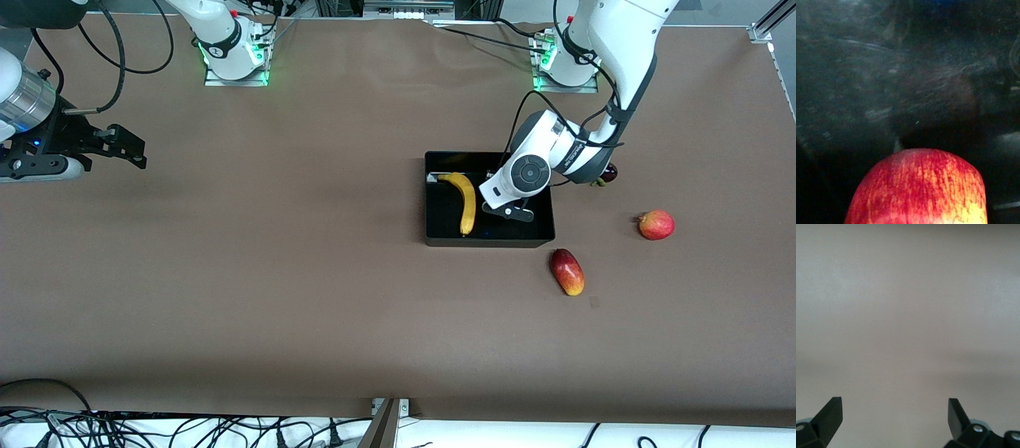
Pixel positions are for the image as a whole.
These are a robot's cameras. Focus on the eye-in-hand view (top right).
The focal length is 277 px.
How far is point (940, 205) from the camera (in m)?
0.12
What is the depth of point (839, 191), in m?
0.20
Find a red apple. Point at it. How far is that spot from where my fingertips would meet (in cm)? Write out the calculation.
Where the fingertips would meet: at (924, 216), depth ≈ 16.4 cm
Red apple: at (915, 197), depth ≈ 11.7 cm
Ahead = object depth - fingertip depth = 11.7 - 16.4 = -4.7 cm
Right of the fingertips ≈ -0.1 cm
Down from the fingertips ≈ -2.6 cm
Straight-line distance = √(ahead² + right² + down²) = √((-4.7)² + (-0.1)² + (-2.6)²) = 5.4 cm
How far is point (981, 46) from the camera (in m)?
0.14
